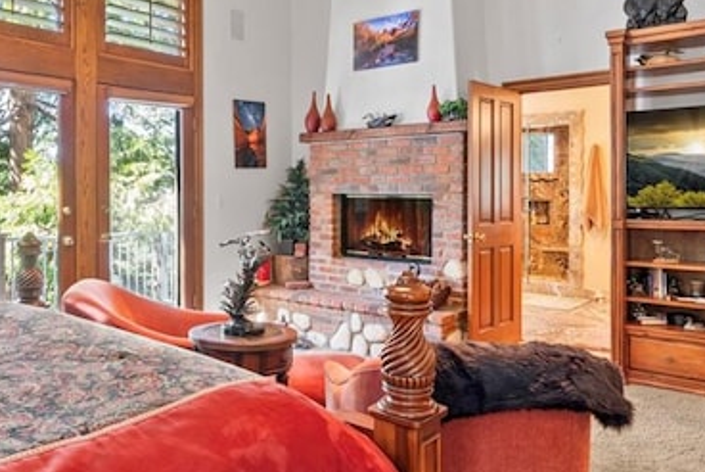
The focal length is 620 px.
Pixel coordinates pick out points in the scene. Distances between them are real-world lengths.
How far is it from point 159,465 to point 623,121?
404 centimetres

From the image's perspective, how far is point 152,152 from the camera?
487cm

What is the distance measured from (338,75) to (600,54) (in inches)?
81.9

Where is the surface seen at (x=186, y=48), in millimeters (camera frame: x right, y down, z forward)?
(-1407, -1585, 5023)

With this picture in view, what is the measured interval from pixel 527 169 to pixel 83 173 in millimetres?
5606

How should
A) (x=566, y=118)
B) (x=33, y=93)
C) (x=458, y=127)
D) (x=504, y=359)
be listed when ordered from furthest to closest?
(x=566, y=118)
(x=458, y=127)
(x=33, y=93)
(x=504, y=359)

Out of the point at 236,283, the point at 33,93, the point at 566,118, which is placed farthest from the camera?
the point at 566,118

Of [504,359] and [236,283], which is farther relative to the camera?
[236,283]

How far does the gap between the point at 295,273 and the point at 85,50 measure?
106 inches

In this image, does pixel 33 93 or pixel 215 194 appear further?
pixel 215 194

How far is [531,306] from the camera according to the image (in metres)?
7.33

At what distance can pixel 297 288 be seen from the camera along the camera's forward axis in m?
5.52

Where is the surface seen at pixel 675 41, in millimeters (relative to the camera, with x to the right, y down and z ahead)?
(2092, -1292, 4310)

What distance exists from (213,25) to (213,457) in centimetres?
475

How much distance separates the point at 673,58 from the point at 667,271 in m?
1.39

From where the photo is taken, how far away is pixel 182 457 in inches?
45.3

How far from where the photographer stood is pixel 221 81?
535 centimetres

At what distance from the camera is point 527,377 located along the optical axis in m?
1.84

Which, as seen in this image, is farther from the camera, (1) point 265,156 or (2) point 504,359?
(1) point 265,156

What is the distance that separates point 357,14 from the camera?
17.6 ft

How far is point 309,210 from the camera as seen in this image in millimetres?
5823

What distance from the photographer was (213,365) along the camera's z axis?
1.56m

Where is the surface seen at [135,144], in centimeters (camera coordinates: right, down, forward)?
(-173, -72, 472)
